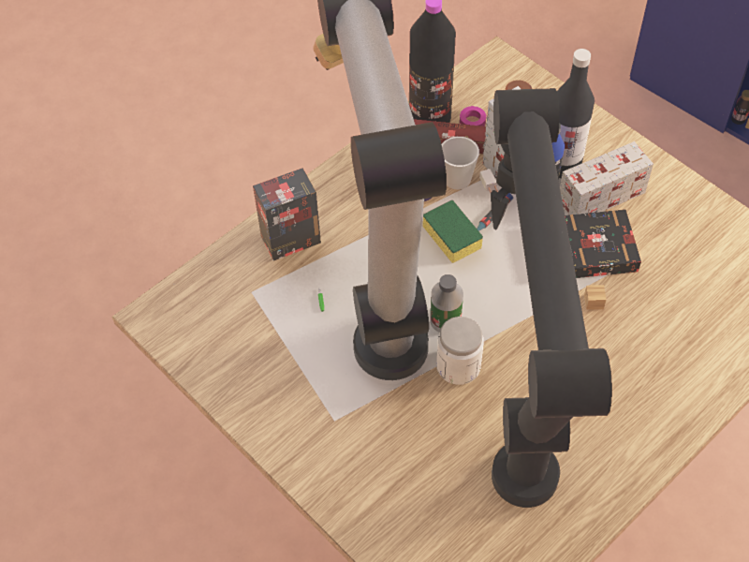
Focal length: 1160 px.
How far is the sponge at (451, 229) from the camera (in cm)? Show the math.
True span ≈ 11.2 cm
Opposite edges: (434, 208), (470, 253)
Span in pixels = sqrt((470 - 434)^2 + (253 - 208)^2) = 58 px
Distance = focal length * true span / span in pixels = 1160 * 11.2 / 58 = 224.0 cm
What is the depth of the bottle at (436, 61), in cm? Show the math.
True span ≈ 8.4 cm
Opposite edges: (409, 61), (453, 61)
Span in pixels = 453 - 409 = 44 px
Distance = focal length * true span / span in pixels = 1160 * 8.4 / 44 = 221.5 cm
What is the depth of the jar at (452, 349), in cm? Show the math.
True span ≈ 7.4 cm
Opposite edges: (437, 348), (481, 353)
Span in pixels = sqrt((481 - 437)^2 + (353 - 348)^2) = 44 px
Distance = focal length * true span / span in pixels = 1160 * 7.4 / 44 = 195.1 cm
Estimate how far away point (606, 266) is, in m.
2.138
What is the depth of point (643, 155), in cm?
220.7
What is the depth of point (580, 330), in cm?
148.5
